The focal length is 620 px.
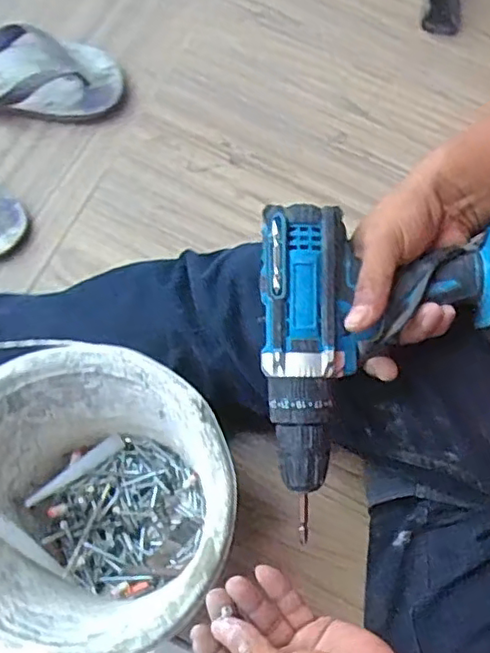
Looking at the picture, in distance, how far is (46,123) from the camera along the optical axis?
0.79 metres

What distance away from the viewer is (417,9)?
795 millimetres

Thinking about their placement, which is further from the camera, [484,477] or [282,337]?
[484,477]

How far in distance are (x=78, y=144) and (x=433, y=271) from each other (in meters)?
0.49

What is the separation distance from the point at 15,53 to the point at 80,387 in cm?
45.3

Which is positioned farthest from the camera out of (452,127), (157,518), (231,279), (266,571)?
(452,127)

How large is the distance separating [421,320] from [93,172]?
0.47 metres

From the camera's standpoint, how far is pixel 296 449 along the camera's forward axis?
1.359ft

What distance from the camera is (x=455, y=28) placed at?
0.77 metres

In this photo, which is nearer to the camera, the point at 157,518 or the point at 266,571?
the point at 266,571

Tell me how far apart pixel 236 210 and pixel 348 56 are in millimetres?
231

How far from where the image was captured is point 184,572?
1.859 feet

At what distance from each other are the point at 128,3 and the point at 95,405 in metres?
0.51

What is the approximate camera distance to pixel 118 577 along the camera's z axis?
575mm

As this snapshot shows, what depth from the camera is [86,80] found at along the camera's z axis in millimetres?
783

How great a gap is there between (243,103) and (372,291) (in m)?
0.44

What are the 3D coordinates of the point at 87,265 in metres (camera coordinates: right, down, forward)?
(-0.166, -0.058, 0.722)

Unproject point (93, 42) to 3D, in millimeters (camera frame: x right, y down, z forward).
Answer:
(-166, -314, 809)

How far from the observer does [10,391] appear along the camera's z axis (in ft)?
1.75

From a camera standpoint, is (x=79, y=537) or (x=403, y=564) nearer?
(x=403, y=564)

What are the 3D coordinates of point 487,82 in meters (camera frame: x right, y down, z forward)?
(0.279, -0.270, 0.735)

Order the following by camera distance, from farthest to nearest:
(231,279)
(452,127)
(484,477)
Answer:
(452,127) > (231,279) > (484,477)

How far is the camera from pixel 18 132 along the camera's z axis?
78.4 centimetres
